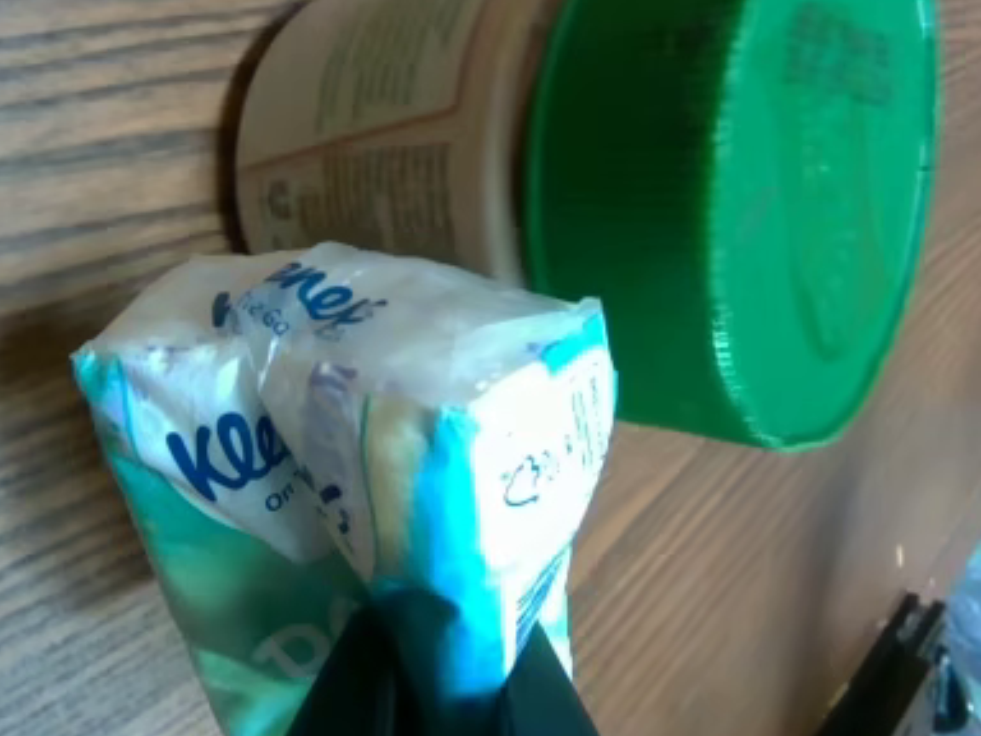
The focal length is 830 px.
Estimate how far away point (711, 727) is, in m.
0.31
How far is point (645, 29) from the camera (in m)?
0.08
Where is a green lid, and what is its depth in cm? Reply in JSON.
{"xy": [731, 134], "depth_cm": 7.6}
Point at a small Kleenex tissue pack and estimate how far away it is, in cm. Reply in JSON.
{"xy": [351, 399], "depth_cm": 6.8}
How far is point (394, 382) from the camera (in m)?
0.07
